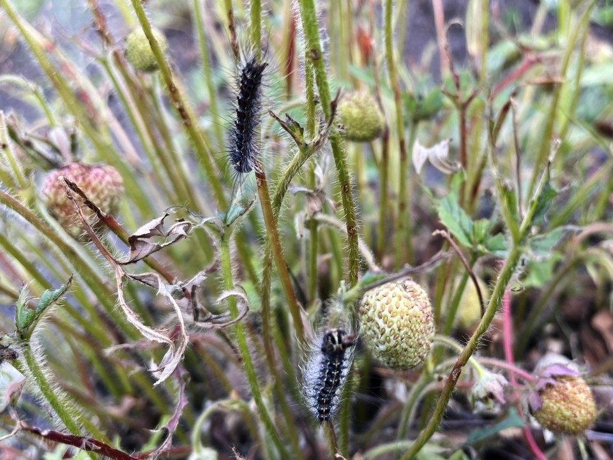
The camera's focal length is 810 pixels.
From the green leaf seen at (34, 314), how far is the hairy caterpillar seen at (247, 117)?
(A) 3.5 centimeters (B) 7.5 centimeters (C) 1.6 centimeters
(B)
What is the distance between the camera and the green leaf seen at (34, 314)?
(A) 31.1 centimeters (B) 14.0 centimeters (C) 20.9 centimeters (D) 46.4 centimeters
(C)
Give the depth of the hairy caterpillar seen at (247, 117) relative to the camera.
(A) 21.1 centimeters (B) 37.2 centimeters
(A)
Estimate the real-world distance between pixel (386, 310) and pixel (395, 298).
0.4 centimeters.
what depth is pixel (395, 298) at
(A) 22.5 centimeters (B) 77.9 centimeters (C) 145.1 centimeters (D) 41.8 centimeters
(A)
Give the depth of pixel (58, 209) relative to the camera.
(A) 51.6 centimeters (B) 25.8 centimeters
(B)
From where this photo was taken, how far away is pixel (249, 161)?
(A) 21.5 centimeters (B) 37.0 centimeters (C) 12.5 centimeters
(A)
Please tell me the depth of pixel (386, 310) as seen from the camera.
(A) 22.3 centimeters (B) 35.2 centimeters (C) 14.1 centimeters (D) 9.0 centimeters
(A)
